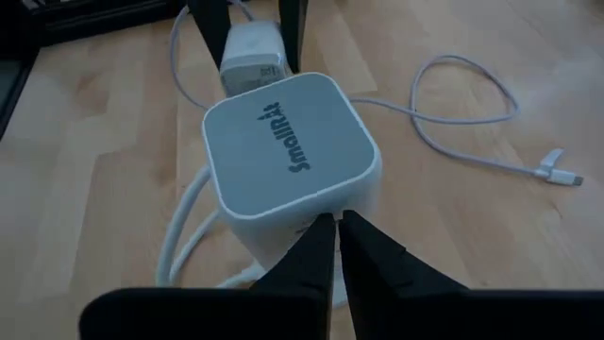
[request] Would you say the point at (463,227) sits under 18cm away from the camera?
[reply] no
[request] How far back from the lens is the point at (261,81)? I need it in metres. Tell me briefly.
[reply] The camera is separated from the point at (261,81) by 0.146m.
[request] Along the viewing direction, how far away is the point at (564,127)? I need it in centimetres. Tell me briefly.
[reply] Seen from the camera, the point at (564,127) lies at a depth of 27.1cm.
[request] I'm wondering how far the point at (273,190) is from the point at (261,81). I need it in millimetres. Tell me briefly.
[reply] Going straight from the point at (261,81) to the point at (273,190) covers 68mm.
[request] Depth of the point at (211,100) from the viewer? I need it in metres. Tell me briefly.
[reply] Relative to the camera, the point at (211,100) sits at a depth of 0.336m.
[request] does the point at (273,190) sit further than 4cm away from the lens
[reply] yes
